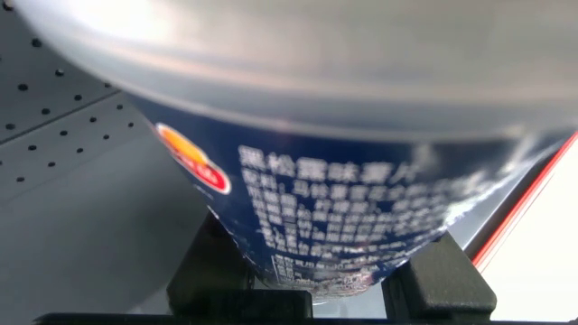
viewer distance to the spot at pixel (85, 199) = 24.9 cm
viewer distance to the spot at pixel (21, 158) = 23.3 cm
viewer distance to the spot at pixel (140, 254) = 22.8 cm
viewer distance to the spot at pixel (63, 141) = 24.8 cm
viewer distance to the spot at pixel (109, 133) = 27.3 cm
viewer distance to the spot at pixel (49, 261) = 22.0 cm
